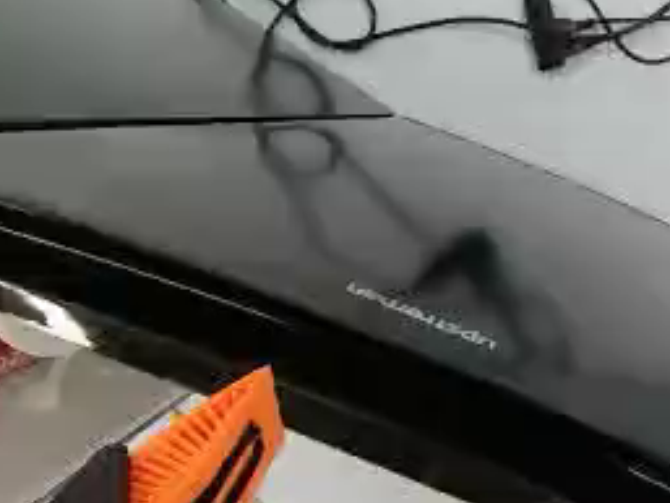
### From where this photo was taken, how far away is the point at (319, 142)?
I'd say 58.7 cm.

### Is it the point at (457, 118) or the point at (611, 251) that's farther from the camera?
The point at (457, 118) is the more distant one.

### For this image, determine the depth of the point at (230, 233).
It's about 31.2 cm away.

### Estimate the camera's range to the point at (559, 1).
Approximately 89.3 cm.

